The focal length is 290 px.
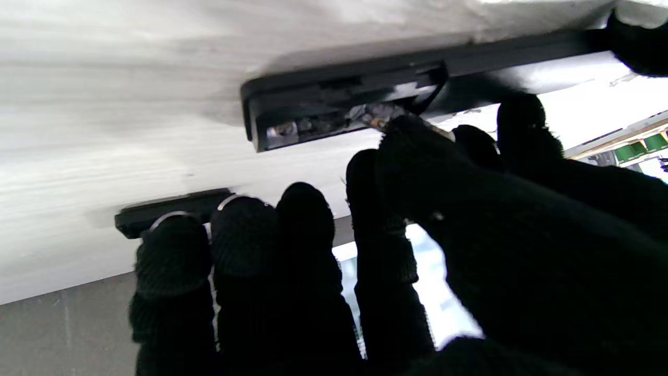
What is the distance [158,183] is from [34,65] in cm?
7.5

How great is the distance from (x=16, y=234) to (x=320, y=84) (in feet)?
0.52

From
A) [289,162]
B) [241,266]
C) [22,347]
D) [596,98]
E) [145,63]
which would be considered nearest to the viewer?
[145,63]

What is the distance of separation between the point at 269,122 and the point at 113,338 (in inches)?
15.02

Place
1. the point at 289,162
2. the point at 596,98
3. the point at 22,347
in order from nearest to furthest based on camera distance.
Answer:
the point at 289,162
the point at 596,98
the point at 22,347

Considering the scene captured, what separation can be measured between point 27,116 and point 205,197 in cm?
9.2

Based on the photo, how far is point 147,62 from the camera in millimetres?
60

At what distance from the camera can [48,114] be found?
0.214 feet

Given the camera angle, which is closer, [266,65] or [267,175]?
[266,65]

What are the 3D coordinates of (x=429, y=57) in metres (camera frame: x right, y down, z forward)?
(0.028, -0.038, 0.081)

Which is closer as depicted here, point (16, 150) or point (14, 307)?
point (16, 150)

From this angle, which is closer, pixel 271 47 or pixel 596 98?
pixel 271 47

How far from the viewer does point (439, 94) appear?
90 mm

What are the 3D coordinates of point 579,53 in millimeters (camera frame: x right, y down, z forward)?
(85, -47, 96)

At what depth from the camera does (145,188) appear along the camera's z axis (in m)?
0.12

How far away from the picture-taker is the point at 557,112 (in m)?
0.23

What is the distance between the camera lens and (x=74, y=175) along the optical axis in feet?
0.31

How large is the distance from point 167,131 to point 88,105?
0.02 metres

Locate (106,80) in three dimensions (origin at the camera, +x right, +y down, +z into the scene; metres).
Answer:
(-0.049, -0.024, 0.062)

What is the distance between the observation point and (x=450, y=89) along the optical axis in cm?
8.9

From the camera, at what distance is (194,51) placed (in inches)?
2.43

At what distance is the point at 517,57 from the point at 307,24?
69mm

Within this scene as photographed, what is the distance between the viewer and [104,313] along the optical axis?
32.1 centimetres
